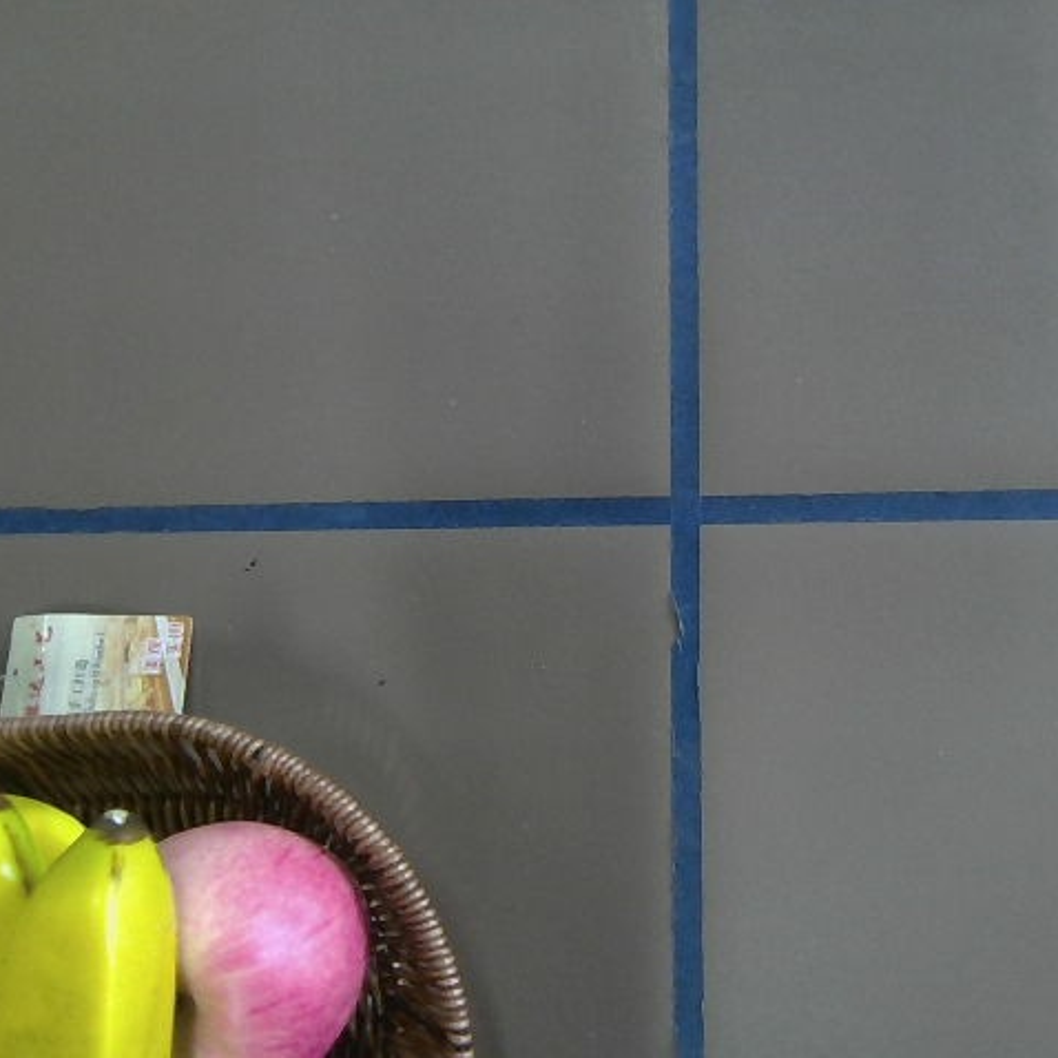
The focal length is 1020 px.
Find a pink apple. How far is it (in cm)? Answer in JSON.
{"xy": [271, 915], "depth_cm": 29.2}
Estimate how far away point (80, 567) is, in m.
0.383
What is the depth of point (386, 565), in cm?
36.9
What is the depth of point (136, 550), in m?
0.381
